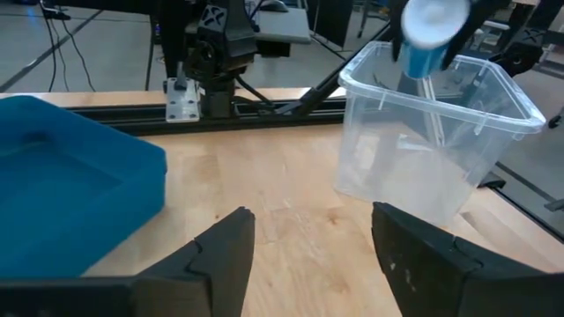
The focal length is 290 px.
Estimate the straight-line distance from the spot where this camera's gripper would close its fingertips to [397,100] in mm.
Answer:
199

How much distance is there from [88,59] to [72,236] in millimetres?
3361

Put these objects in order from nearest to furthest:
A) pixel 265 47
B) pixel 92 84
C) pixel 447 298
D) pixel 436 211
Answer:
pixel 447 298
pixel 436 211
pixel 265 47
pixel 92 84

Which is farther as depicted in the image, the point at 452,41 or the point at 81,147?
the point at 81,147

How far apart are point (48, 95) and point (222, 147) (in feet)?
1.19

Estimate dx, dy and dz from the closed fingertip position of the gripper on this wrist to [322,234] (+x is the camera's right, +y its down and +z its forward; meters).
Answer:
(0.031, 0.061, 0.201)

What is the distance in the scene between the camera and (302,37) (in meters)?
0.81

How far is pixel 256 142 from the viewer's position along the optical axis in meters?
0.45

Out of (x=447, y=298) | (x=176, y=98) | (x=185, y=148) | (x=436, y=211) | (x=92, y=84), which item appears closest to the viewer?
(x=447, y=298)

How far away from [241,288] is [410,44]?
26.3 cm

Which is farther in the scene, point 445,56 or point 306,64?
point 306,64

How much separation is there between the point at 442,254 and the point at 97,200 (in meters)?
0.25

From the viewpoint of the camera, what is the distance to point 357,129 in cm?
31.1

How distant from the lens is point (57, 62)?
284.1cm

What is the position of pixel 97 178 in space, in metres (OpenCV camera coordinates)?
(-0.225, 0.020, 0.340)

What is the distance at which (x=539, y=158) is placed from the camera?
7.188 feet

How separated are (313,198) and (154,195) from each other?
18.2cm

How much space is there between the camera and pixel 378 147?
0.31 m

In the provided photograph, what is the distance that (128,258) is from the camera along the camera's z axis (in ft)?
0.86

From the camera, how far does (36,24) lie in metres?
3.77

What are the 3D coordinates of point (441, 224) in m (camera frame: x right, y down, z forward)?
(0.185, 0.075, 0.335)

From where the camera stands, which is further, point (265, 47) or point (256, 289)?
point (265, 47)

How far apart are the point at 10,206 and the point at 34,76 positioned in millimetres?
3082

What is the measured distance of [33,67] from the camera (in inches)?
104.39

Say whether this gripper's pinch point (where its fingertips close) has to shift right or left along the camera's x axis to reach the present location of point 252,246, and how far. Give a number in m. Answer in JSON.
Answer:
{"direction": "left", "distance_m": 0.021}

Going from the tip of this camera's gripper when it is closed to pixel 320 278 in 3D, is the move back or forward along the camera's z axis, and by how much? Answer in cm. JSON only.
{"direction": "forward", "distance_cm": 15.7}

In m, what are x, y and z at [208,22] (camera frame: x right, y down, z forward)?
(-0.104, -0.190, 0.387)
